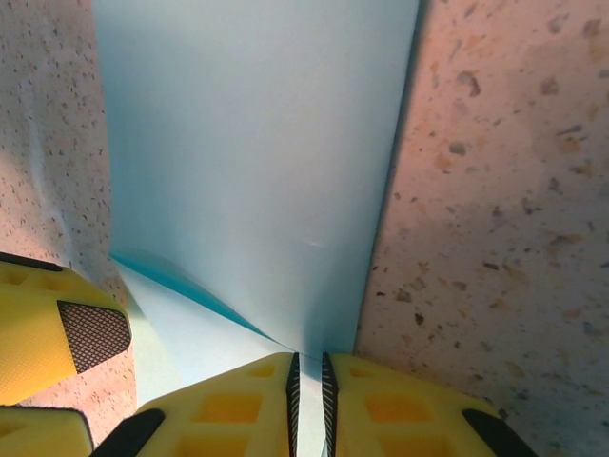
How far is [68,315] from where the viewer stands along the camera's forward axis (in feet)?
0.403

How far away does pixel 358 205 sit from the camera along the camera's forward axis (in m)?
0.079

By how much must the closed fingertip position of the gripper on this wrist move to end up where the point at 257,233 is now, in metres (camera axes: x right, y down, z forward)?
(-0.014, -0.034, 0.004)

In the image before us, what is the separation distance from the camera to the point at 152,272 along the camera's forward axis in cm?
13.2

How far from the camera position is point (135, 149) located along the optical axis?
11.8 centimetres

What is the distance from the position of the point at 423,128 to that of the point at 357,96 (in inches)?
0.58

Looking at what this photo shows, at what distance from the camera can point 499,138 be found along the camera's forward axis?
61 millimetres

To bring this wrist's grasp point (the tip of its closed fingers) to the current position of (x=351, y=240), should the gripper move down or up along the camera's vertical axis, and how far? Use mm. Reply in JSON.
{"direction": "up", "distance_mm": 33}

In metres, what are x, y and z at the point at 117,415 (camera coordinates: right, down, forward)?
(-0.097, 0.094, 0.189)

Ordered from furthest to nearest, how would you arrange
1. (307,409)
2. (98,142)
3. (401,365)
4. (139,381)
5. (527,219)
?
(139,381), (98,142), (307,409), (401,365), (527,219)

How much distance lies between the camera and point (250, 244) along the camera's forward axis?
0.100m

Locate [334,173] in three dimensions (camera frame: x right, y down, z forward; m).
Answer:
(0.006, -0.013, 0.080)

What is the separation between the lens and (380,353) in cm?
8.6

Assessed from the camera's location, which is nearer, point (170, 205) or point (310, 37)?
point (310, 37)

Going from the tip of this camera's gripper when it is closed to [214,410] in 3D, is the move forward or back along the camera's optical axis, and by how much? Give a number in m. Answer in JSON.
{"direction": "back", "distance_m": 0.024}

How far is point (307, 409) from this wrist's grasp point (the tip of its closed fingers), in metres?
0.020

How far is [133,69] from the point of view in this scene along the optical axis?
0.354 ft

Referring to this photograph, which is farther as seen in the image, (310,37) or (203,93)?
(203,93)

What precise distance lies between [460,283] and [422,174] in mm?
22

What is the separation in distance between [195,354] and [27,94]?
12.5 cm

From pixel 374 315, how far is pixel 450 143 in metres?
0.041

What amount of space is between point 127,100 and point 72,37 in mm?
33

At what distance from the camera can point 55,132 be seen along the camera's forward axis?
145 mm

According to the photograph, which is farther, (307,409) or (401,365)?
(307,409)

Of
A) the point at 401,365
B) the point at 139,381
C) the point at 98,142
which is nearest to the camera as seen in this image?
the point at 401,365

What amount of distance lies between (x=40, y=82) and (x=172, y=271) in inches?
3.63

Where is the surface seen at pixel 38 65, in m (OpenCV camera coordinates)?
(-0.100, -0.062, 0.138)
